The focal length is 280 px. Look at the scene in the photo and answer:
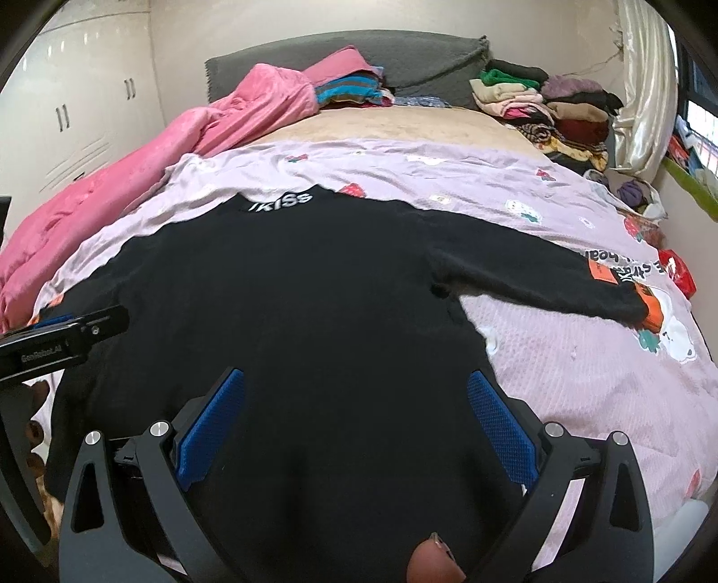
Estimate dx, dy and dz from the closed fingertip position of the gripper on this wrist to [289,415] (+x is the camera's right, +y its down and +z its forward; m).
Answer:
(-0.046, 0.044, 0.039)

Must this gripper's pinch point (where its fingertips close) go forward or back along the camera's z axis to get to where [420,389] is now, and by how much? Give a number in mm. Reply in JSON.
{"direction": "forward", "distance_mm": 46}

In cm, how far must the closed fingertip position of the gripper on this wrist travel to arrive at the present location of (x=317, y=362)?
7.7

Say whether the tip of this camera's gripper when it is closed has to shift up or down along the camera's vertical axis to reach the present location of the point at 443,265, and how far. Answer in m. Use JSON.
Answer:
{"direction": "up", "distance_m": 0.065}

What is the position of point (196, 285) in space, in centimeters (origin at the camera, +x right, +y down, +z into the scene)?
(-17.2, -0.9, 25.9)

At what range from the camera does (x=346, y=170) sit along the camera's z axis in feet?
1.593

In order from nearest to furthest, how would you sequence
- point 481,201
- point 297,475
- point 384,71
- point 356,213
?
point 297,475
point 356,213
point 481,201
point 384,71

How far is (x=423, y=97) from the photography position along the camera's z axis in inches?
58.97

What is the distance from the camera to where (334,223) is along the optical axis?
1.081ft

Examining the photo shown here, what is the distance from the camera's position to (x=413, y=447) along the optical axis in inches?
5.86

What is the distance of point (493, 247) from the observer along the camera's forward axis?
28.9 centimetres

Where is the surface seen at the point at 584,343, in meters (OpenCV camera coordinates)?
(0.212, 0.046, 0.188)

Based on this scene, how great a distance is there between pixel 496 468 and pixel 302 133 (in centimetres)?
108.1

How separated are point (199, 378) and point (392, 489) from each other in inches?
6.47

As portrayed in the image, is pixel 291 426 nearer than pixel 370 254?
Yes

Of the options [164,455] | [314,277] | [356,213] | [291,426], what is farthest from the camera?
[356,213]

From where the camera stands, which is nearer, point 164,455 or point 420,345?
point 164,455

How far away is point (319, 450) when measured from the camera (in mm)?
151

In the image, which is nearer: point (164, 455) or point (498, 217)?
point (164, 455)

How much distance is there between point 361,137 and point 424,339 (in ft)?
2.559

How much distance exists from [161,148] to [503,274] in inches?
35.73

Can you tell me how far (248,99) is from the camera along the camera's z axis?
3.367 ft

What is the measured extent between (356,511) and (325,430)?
57mm

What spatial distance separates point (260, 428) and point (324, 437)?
0.044m

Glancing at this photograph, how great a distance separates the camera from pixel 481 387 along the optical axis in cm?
9.8

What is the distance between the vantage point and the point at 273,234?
0.320 metres

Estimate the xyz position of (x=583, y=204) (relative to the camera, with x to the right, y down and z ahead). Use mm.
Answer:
(467, -186, 402)
